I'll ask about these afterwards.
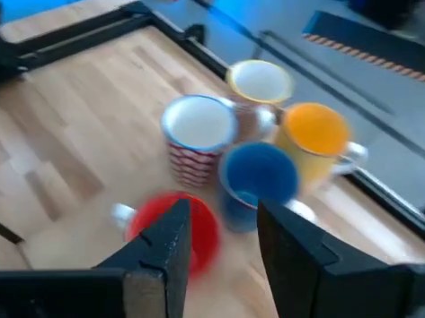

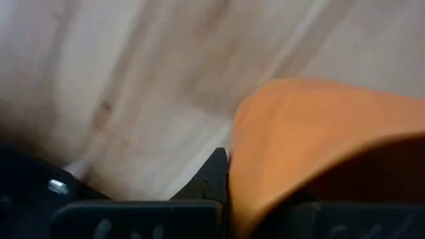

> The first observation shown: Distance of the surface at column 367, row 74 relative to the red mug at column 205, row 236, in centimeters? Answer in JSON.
{"answer_cm": 243.8}
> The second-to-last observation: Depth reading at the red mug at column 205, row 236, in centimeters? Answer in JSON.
{"answer_cm": 28.3}
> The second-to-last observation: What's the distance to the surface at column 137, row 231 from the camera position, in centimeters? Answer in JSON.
{"answer_cm": 26.4}
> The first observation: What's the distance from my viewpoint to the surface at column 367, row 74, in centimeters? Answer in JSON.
{"answer_cm": 228.4}
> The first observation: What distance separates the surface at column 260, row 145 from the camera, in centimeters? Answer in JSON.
{"answer_cm": 33.5}
